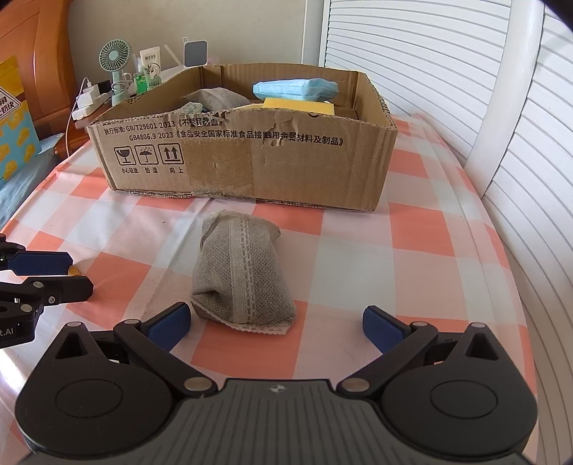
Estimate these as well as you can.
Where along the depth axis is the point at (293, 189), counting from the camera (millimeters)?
201
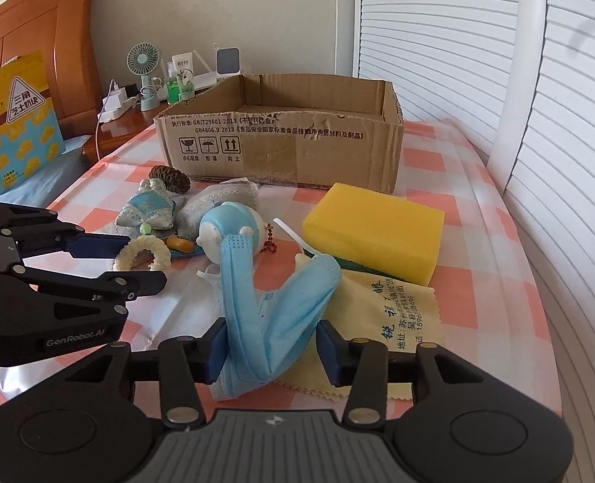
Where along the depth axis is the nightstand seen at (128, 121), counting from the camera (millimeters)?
698
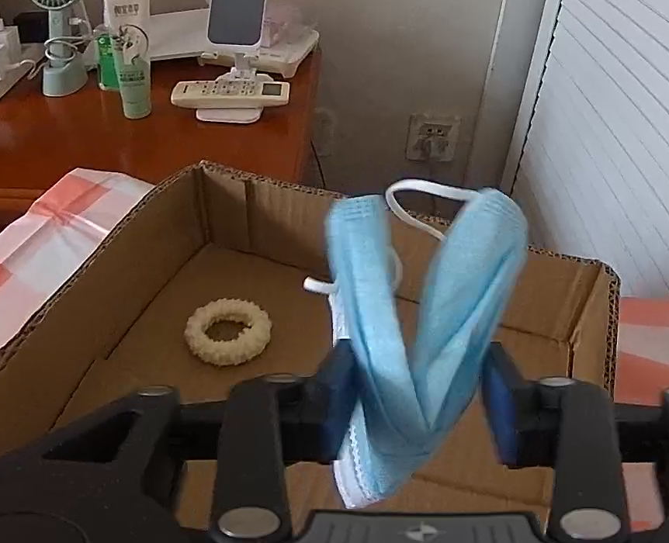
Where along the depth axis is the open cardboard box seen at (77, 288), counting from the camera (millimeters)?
269
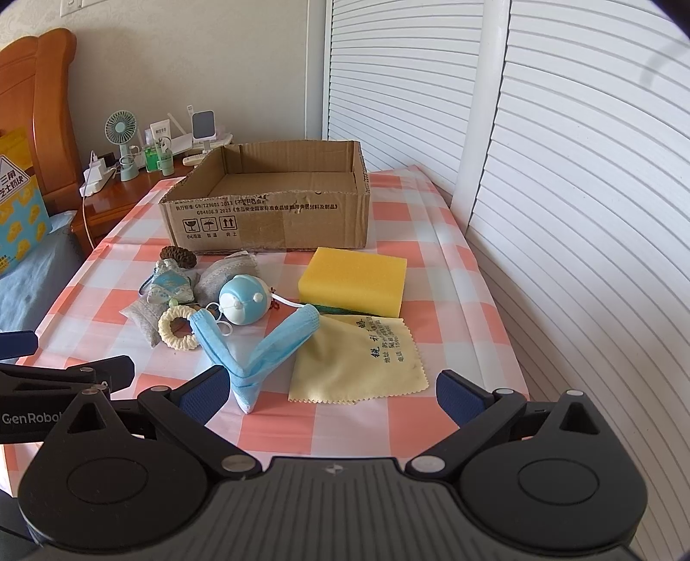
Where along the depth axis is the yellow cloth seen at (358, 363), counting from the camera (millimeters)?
265
